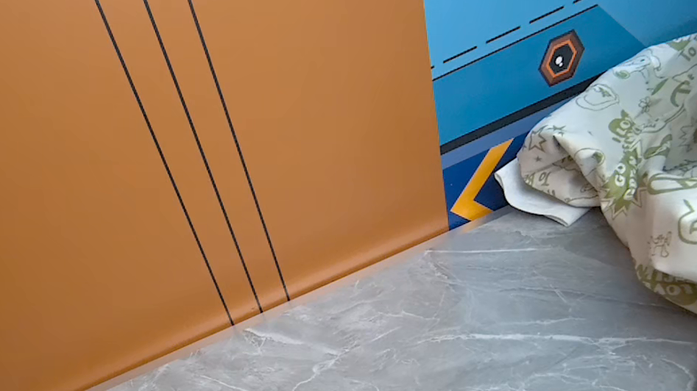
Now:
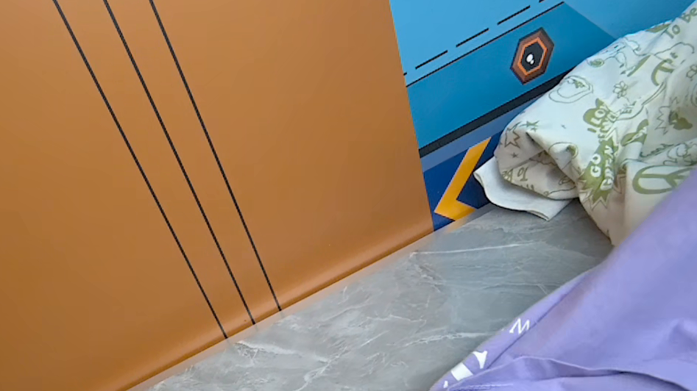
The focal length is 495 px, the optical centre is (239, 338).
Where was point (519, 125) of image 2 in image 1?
[546, 128]
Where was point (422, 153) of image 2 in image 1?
[443, 151]
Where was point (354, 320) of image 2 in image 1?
[365, 315]
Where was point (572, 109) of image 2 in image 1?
[599, 117]
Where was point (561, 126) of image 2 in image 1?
[587, 133]
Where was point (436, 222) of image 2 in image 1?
[451, 221]
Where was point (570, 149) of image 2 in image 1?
[596, 156]
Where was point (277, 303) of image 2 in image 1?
[286, 293]
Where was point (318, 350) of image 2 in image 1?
[327, 342]
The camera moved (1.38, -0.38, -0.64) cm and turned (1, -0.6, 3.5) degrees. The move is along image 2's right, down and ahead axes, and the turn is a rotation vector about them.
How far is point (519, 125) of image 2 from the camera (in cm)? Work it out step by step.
Match in image 1: (546, 128)
Lens distortion: small, but non-square pixels can throw off triangulation
Depth by eye ≈ 45.7 cm
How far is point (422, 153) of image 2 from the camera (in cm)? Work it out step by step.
Match in image 1: (443, 151)
Lens distortion: small, but non-square pixels can throw off triangulation
Depth by eye ≈ 54.1 cm
